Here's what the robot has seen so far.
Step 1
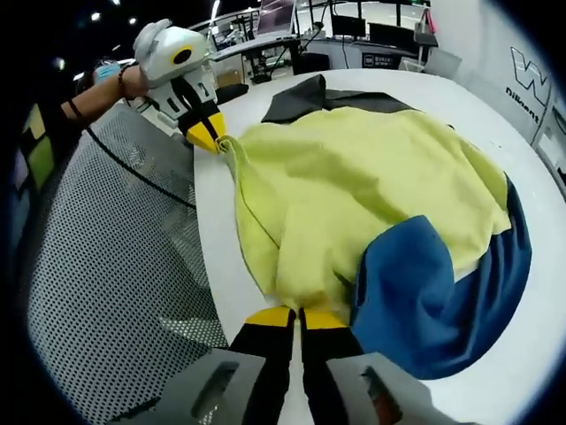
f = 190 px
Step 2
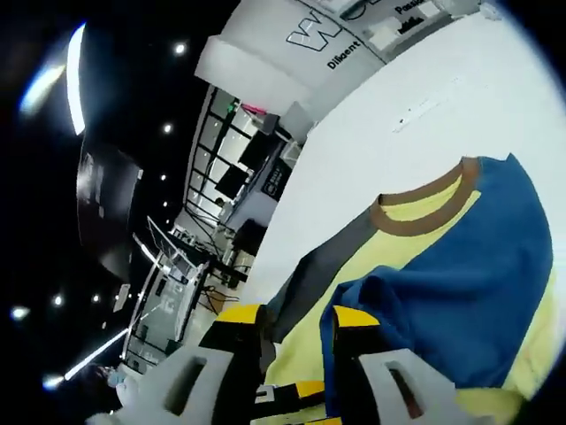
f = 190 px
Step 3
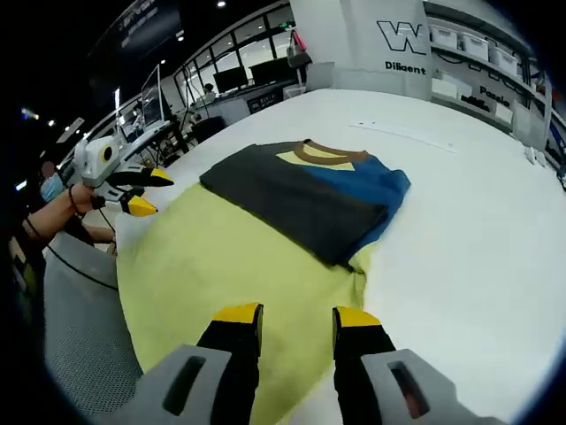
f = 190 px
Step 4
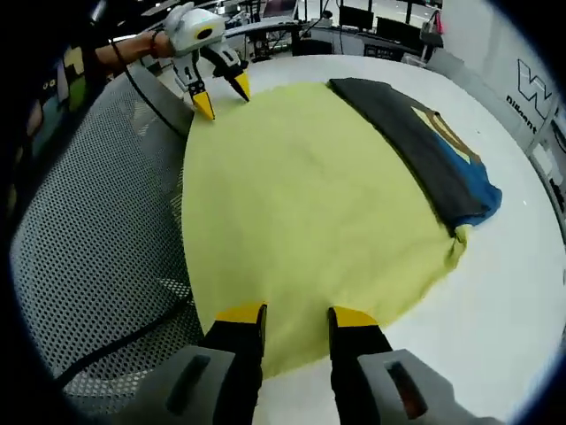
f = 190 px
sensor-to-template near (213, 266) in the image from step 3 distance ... 8 inches
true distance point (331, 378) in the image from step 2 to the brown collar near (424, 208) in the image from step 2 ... 8 inches
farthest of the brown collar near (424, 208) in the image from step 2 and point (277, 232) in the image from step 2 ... Point (277, 232) in the image from step 2
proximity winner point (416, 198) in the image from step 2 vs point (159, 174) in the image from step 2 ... Point (416, 198) in the image from step 2
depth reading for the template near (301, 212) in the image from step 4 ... 6 inches
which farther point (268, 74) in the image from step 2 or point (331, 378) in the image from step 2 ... Point (268, 74) in the image from step 2
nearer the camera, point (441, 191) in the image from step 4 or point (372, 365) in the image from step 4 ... Point (372, 365) in the image from step 4
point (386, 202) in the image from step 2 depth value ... 8 inches
